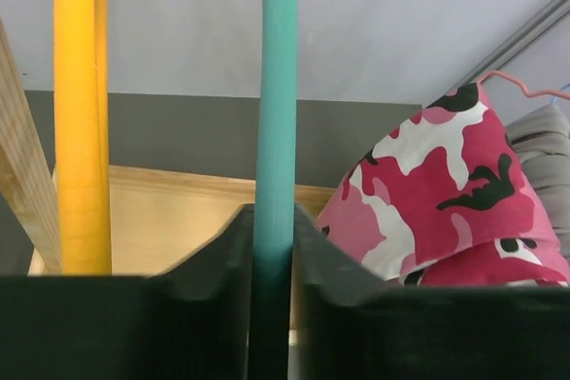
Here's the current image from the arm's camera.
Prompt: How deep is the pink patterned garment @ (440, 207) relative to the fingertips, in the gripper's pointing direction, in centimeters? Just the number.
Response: 13.1

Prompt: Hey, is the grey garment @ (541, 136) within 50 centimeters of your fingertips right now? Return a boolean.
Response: True

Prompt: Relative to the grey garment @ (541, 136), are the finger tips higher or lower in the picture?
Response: Lower

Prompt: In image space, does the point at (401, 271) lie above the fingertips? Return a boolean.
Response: False

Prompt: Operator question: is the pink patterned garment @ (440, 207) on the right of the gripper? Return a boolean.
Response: True

